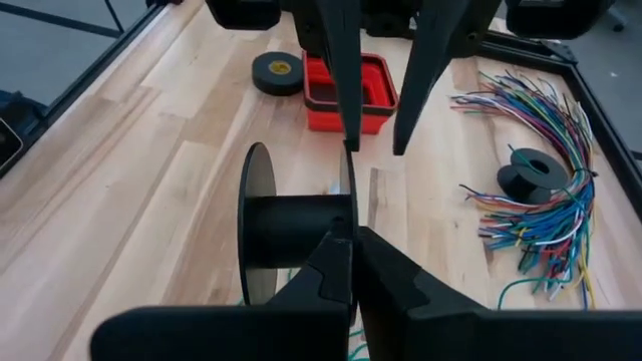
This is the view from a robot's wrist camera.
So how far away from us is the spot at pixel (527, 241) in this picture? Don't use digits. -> thirty-five centimetres
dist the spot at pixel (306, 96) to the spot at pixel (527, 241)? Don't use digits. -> twenty-nine centimetres
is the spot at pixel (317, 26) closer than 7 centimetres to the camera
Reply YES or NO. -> NO
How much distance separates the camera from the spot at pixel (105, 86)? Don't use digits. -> forty centimetres
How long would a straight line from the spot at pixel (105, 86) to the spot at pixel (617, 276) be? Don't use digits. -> sixty-four centimetres
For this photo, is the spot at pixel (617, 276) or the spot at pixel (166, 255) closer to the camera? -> the spot at pixel (166, 255)
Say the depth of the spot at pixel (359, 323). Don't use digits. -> twenty-eight centimetres
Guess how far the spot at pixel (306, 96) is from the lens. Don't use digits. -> thirty-seven centimetres
